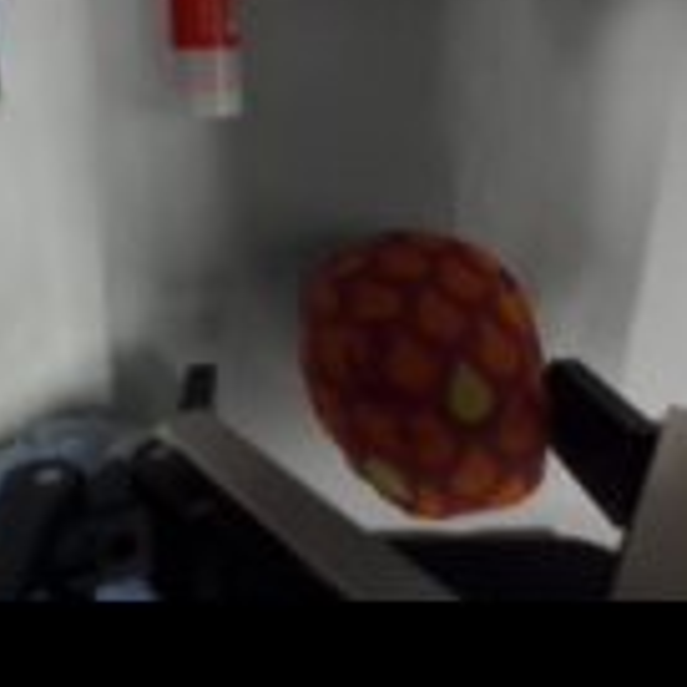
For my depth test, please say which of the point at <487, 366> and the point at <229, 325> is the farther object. the point at <229, 325>
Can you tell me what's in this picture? A rounded, dark red object with orange and yellow-green teardrop shapes sits by a black and grey gripper in front of a pale grey background, with part of a red and whitish item at the top.
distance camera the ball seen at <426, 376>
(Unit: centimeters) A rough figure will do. 13 centimetres
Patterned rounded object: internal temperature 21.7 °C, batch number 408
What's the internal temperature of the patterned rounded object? 21.7 °C
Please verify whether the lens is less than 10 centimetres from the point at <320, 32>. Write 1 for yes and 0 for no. 0
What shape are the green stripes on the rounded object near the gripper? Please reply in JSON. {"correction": "The rounded object has no green stripes; it has a teardrop pattern, mostly orange with a couple of yellow-green drops on a dark red background."}
